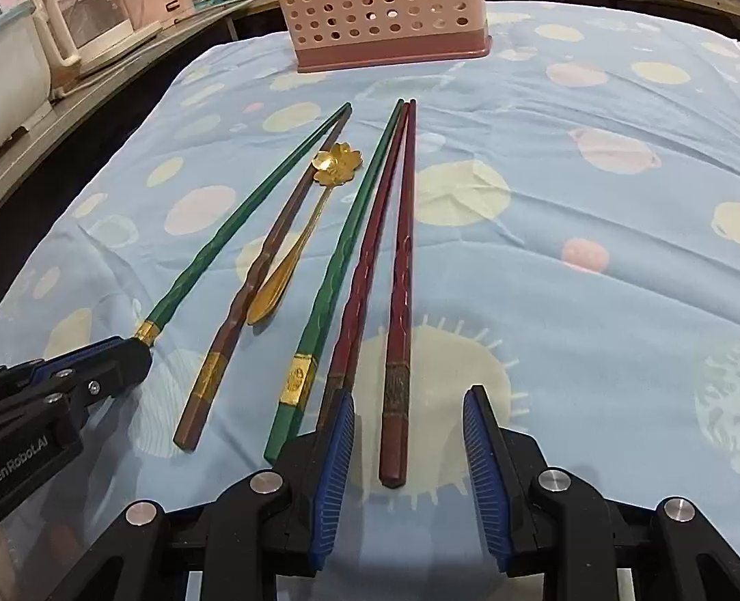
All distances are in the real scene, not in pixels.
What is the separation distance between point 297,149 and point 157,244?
10.2 cm

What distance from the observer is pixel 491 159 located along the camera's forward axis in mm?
201

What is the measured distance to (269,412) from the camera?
140mm

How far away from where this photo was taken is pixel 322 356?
0.490 ft

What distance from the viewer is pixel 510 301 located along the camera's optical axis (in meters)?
0.146

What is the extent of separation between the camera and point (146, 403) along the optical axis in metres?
0.155

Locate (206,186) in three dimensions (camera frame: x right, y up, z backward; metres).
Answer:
(-0.107, 0.072, -0.253)

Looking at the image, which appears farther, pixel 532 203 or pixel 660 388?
pixel 532 203

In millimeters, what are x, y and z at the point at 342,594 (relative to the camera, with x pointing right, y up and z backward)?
(-9, -81, -97)

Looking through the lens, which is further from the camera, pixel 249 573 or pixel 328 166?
pixel 328 166

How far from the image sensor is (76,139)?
550 millimetres

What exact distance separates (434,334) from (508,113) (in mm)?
161

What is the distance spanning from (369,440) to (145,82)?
717 millimetres

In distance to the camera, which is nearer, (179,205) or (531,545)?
(531,545)

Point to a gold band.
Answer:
(210, 375)

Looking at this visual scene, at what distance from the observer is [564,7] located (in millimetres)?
388

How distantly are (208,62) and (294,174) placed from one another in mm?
417

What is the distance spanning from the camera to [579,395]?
0.384ft
